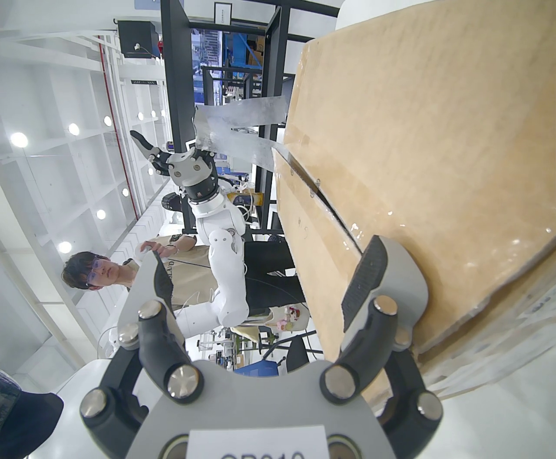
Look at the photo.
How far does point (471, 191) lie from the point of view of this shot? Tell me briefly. 7.1 cm, roughly.
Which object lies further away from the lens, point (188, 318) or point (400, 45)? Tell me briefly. The farther one is point (188, 318).
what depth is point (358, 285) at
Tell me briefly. Estimated at 8.7 cm.
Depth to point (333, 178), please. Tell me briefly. Point (333, 178) sits about 16.3 cm away.
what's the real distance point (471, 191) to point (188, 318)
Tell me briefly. Approximately 68.9 cm.
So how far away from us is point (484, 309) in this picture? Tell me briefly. Approximately 6.8 cm.
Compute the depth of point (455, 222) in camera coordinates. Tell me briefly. Looks like 7.6 cm.
